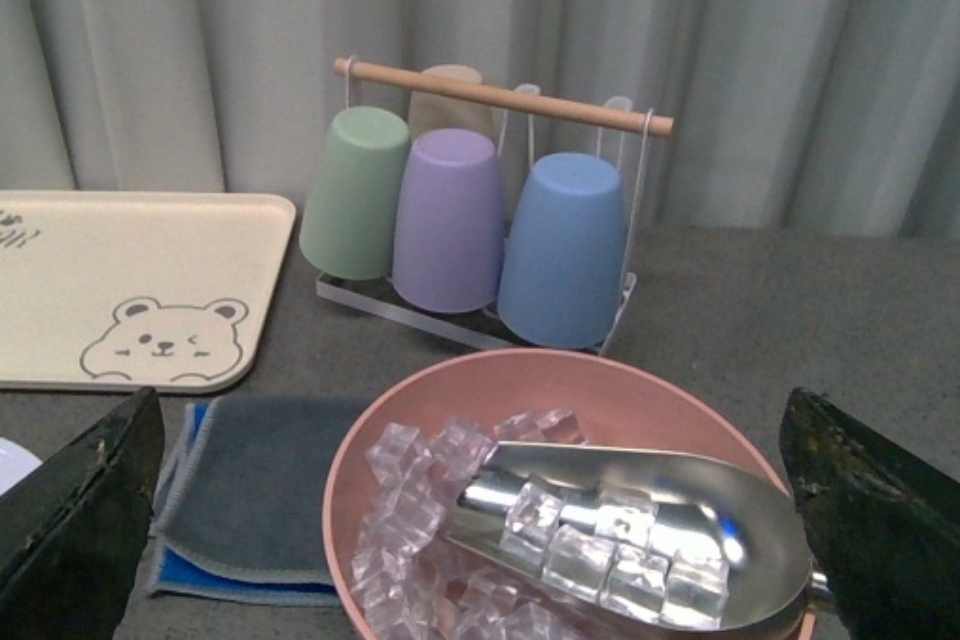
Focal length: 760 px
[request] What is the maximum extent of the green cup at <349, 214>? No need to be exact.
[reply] 5 in
